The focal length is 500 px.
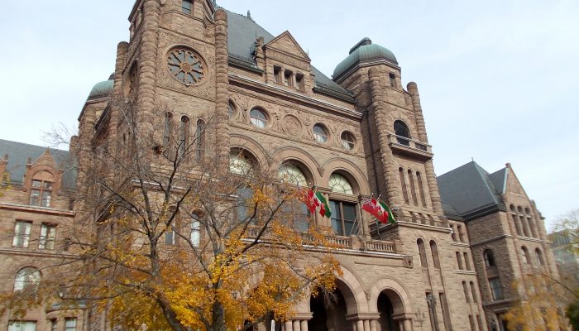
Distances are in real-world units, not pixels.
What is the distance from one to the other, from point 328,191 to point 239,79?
7.86m

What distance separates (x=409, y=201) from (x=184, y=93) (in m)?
14.6

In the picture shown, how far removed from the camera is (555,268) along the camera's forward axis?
1598 inches

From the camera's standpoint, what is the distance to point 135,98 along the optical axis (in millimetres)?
22891

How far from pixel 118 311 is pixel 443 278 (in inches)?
776

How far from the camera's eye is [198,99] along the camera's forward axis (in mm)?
24312

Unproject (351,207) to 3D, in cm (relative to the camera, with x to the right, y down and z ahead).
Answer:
(369, 247, 2981)

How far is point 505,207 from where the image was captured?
132ft

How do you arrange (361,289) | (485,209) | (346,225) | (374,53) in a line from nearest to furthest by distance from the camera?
(361,289) < (346,225) < (374,53) < (485,209)

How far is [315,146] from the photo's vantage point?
2914 centimetres

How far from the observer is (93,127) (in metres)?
31.8

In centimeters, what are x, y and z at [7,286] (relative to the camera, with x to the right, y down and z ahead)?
(-1340, 577, 2400)

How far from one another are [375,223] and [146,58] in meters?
15.1

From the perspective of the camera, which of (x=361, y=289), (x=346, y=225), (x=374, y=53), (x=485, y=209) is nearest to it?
(x=361, y=289)

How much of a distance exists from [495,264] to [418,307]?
53.3 feet

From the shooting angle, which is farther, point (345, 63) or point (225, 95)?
point (345, 63)

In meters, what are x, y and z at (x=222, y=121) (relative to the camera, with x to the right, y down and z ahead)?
(-3.16, -2.08, 23.66)

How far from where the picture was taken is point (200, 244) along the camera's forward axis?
1809cm

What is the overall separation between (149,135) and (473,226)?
109ft

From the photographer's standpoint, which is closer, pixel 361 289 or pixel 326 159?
pixel 361 289

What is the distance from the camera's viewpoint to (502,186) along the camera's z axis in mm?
41875

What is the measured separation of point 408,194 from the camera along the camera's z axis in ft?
98.5

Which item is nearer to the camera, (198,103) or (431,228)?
(198,103)
